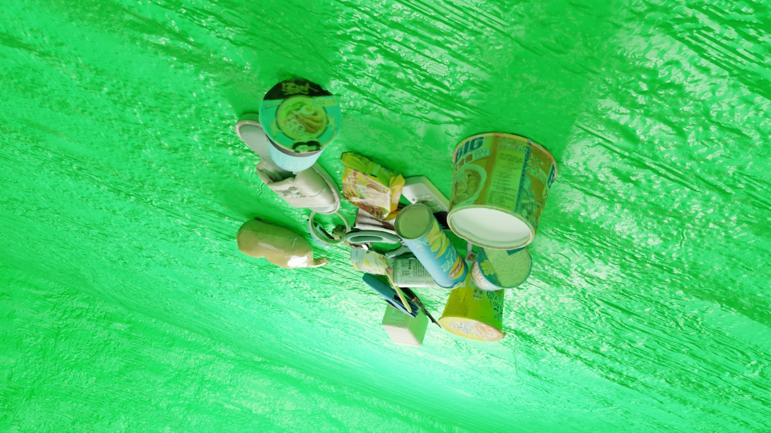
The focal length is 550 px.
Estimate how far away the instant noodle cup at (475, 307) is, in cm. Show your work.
Opposite edges: (438, 318), (502, 318)
Actual size ≈ 13.5 cm
Size in pixels = 502 − 438 = 64 px
Depth = focal length × actual size ÷ size in pixels = 550 × 13.5 ÷ 64 = 116.0 cm
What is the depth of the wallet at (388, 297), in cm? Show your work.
Opposite edges: (365, 273), (416, 316)
Actual size ≈ 15.8 cm
Size in pixels = √((416 − 365)² + (316 − 273)²) = 67 px
Depth = focal length × actual size ÷ size in pixels = 550 × 15.8 ÷ 67 = 129.7 cm
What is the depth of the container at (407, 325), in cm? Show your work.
Opposite edges: (381, 322), (426, 330)
Actual size ≈ 12.0 cm
Size in pixels = √((426 − 381)² + (330 − 322)²) = 46 px
Depth = focal length × actual size ÷ size in pixels = 550 × 12.0 ÷ 46 = 143.5 cm
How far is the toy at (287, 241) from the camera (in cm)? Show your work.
Opposite edges: (237, 231), (328, 263)
Actual size ≈ 21.9 cm
Size in pixels = √((328 − 237)² + (263 − 231)²) = 96 px
Depth = focal length × actual size ÷ size in pixels = 550 × 21.9 ÷ 96 = 125.5 cm
